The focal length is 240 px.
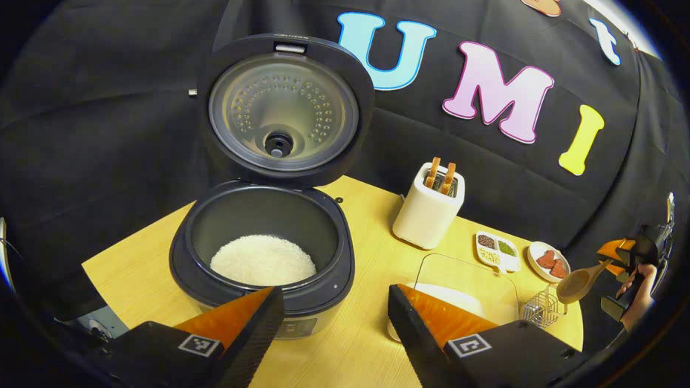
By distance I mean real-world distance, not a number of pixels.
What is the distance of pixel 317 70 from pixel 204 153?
845 mm

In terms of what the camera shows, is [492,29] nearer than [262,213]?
No

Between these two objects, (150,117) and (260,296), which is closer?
(260,296)

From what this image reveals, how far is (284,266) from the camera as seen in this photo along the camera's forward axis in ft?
1.133

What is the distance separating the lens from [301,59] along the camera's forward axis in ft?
0.696

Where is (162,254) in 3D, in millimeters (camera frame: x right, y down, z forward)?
(-329, 131, 323)

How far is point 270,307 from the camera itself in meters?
0.118

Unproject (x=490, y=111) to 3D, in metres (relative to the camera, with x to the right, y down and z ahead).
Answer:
(0.464, -0.288, 0.604)

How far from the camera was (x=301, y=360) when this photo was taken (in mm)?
254

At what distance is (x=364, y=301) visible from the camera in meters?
0.383

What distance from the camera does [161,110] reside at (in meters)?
0.593

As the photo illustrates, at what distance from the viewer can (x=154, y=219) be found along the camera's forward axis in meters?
0.727

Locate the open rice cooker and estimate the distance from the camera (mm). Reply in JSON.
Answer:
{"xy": [258, 265], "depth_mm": 330}

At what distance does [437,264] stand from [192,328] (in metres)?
0.502

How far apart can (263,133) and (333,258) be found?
21.0 cm

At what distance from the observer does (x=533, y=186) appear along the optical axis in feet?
2.169

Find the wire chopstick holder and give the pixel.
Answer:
(541, 310)

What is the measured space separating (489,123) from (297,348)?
2.662 ft

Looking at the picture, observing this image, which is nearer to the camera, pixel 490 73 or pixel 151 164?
pixel 490 73
